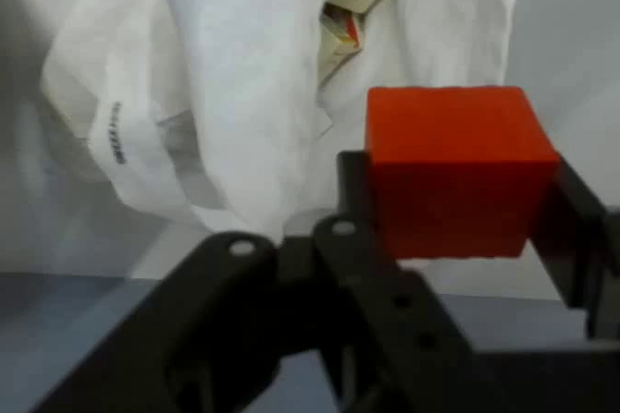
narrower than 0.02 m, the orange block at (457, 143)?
No.
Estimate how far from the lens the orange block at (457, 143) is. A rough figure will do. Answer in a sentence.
Measured from the camera, the orange block at (457, 143) is 0.15 m away.
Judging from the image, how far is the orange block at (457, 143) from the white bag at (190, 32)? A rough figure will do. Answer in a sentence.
The vector from the orange block at (457, 143) to the white bag at (190, 32) has a length of 0.10 m.
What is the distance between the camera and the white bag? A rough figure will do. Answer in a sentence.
The distance from the camera to the white bag is 0.21 m.
